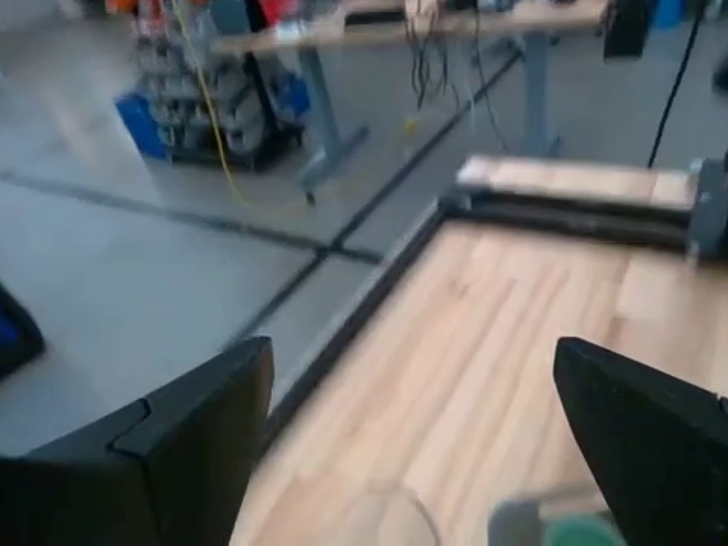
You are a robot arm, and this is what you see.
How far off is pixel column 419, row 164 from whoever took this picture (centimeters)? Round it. 272
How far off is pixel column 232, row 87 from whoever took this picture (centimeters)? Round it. 281
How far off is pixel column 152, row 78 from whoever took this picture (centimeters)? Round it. 307
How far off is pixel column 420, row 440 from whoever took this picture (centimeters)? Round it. 45
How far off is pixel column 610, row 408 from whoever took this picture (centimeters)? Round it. 9
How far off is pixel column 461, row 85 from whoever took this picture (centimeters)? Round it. 352
